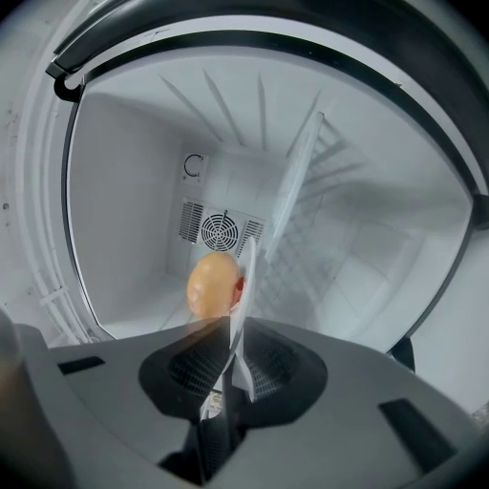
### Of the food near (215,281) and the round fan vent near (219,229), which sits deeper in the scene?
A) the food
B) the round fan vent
B) the round fan vent

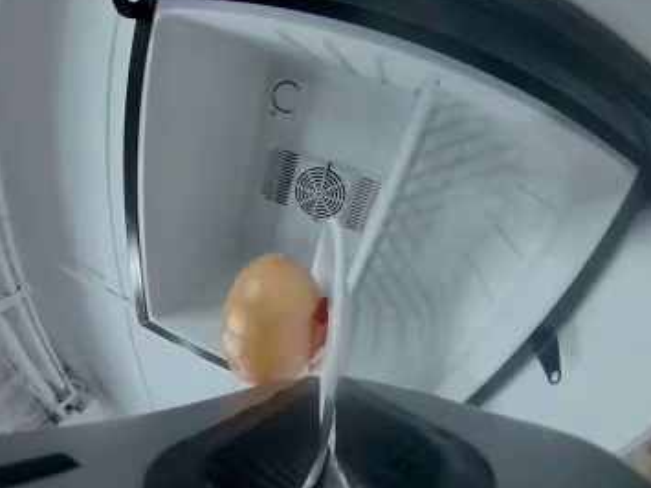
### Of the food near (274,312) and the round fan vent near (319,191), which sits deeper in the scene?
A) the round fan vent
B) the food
A) the round fan vent

